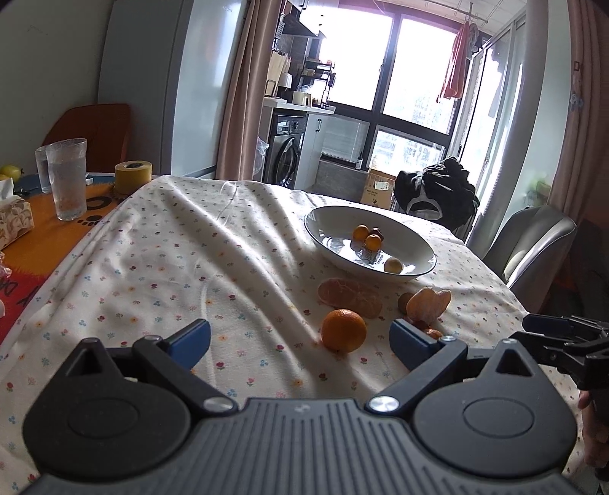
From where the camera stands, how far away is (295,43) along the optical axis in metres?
2.40

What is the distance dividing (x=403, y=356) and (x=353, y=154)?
9.908 ft

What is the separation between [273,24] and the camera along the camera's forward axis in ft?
3.42

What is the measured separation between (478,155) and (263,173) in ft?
5.13

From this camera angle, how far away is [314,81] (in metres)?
2.58

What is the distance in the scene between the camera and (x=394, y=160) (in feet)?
9.08

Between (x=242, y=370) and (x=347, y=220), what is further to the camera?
(x=347, y=220)

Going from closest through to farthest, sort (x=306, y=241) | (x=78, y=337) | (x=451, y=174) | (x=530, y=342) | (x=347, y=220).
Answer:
(x=530, y=342) < (x=78, y=337) < (x=306, y=241) < (x=347, y=220) < (x=451, y=174)

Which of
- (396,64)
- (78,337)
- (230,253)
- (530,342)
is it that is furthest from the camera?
(396,64)

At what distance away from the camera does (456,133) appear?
88.75 inches

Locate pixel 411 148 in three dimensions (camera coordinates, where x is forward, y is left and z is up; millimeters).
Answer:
(2643, -1158, 1099)

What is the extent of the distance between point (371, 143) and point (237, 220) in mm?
2660

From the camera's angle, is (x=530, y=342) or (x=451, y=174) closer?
(x=530, y=342)

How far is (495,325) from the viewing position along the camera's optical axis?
1.092 feet

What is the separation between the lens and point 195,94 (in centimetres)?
91.9

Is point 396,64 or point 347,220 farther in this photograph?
point 396,64

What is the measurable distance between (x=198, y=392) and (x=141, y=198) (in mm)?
465

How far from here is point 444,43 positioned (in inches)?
76.58

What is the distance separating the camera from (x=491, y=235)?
1.22m

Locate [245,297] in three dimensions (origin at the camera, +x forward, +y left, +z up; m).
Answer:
(0.294, 0.058, -0.047)

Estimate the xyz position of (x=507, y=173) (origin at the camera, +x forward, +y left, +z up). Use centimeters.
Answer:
(108.2, -102.5, 40.0)

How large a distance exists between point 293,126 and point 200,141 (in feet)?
3.31

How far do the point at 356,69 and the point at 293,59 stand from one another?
2.190 feet
